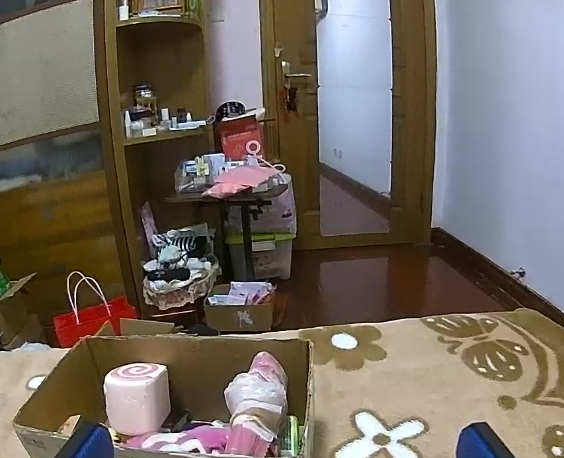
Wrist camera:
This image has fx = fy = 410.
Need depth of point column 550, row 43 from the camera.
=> ~120.2 centimetres
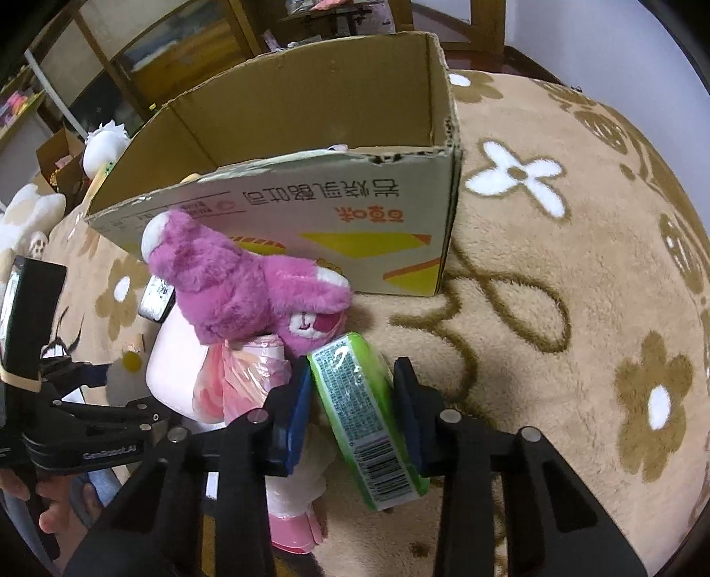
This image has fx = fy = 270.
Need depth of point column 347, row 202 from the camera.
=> ~8.9 centimetres
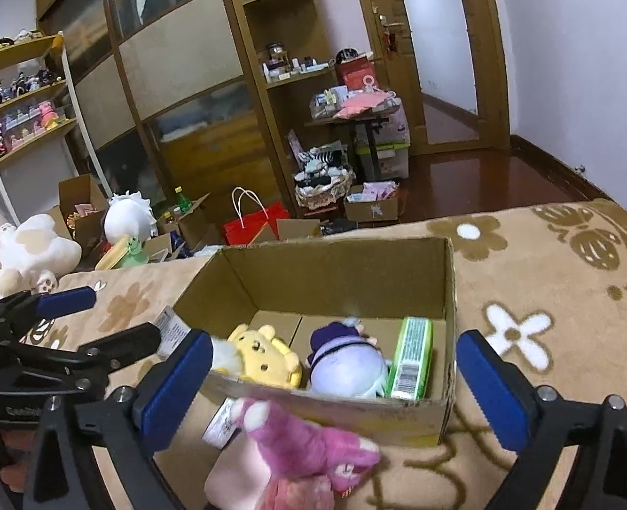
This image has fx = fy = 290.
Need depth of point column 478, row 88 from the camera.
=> ~146.1 centimetres
